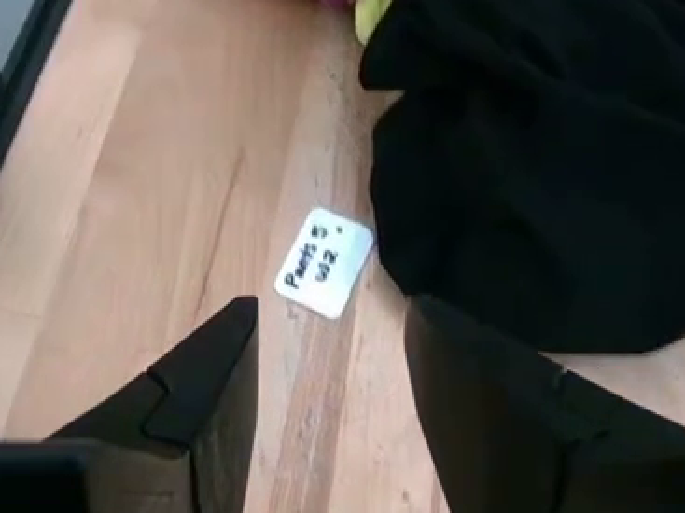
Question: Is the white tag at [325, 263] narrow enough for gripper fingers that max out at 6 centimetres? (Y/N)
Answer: Y

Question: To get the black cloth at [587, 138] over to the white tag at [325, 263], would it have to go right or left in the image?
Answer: left

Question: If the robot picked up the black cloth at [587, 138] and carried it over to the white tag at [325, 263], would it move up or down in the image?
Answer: down

